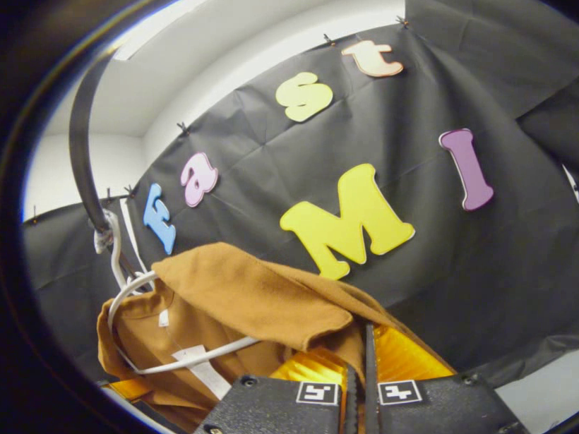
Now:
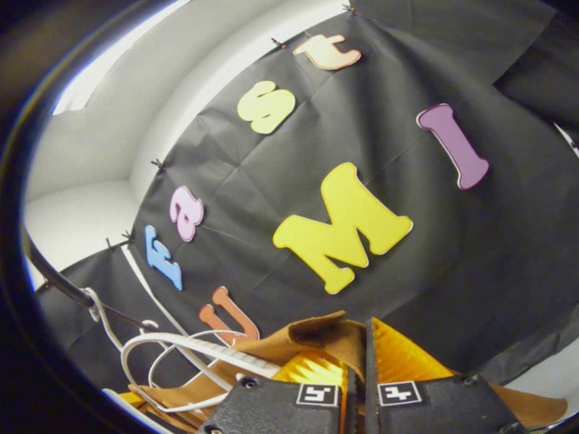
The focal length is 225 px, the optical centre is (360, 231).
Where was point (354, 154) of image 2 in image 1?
[375, 158]
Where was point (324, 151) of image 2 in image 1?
[348, 149]
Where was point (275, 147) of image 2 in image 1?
[303, 135]
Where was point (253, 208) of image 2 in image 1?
[268, 187]
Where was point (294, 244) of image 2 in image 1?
[299, 229]
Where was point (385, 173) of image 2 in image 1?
[400, 181]
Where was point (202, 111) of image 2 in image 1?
[240, 87]
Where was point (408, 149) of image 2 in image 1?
[425, 164]
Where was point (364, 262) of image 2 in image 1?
[362, 259]
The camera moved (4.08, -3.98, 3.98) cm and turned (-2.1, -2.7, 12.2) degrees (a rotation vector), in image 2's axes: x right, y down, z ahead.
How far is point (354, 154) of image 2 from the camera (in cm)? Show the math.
In image 1: (375, 158)
Lens distortion: too large to triangulate
Depth by eye ~ 63.3 cm
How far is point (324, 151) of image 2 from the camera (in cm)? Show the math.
In image 1: (348, 149)
Lens distortion: too large to triangulate
Depth by eye ~ 65.6 cm
